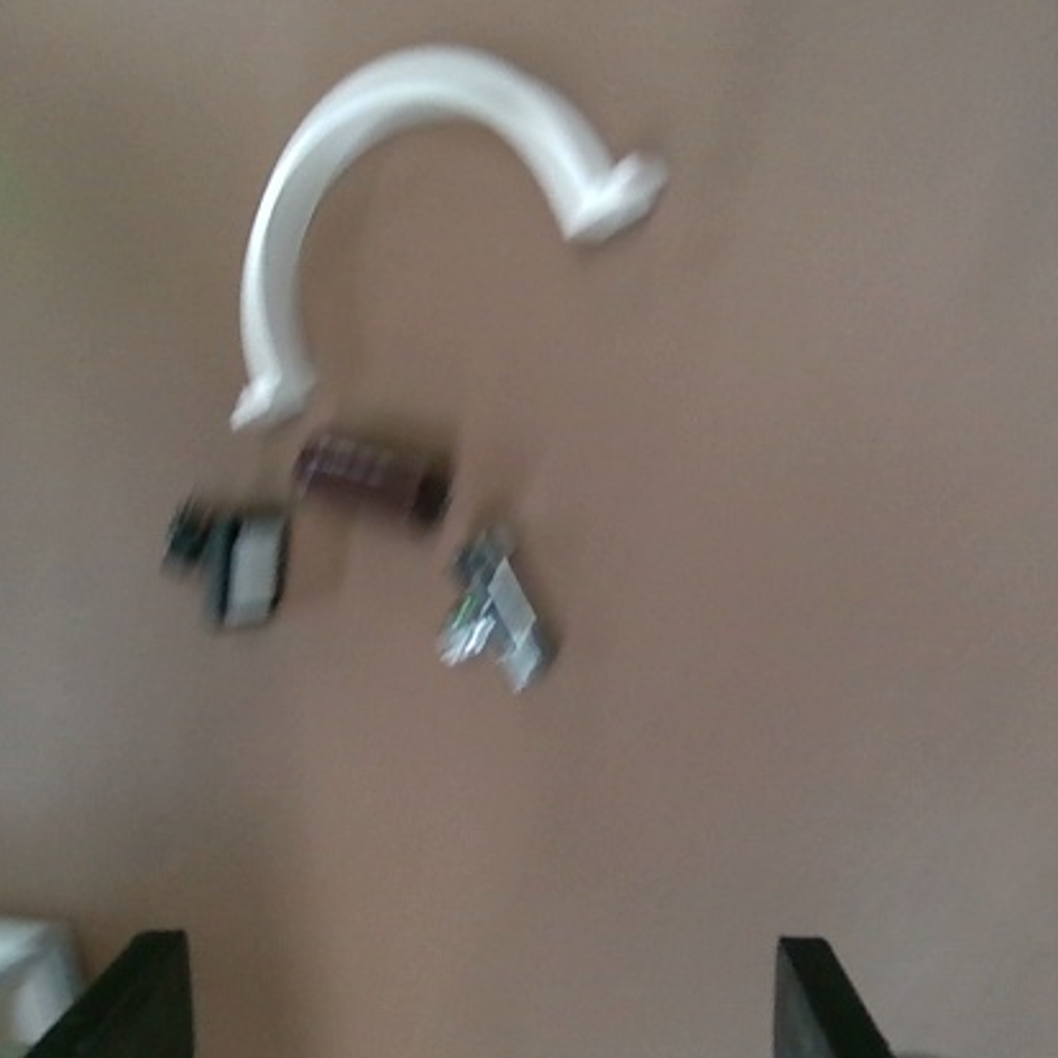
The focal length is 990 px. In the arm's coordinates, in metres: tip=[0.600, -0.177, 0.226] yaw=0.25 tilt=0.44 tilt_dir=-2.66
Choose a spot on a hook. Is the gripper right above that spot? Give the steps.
Hook: at (415, 88)
Spot straight below the gripper: (776, 674)
Error right in the picture: about -0.137 m
Error up in the picture: about 0.220 m
Picture right, in the arm's axes = (cos(yaw), sin(yaw)) = (cos(0.25), sin(0.25)) = (0.969, 0.247)
Picture up, in the arm's axes = (-sin(yaw), cos(yaw)) = (-0.247, 0.969)
Move = error right * picture right + error up * picture up = -0.137 * (0.969, 0.247) + 0.220 * (-0.247, 0.969) = (-0.187, 0.179) m
Target = tip + move = (0.600, -0.177) + (-0.187, 0.179) = (0.413, 0.002) m
Distance to move = sqrt((-0.187)^2 + 0.179^2) = 0.259 m
Lined up (within 0.02 m)? 0.259 >= 0.02, so no
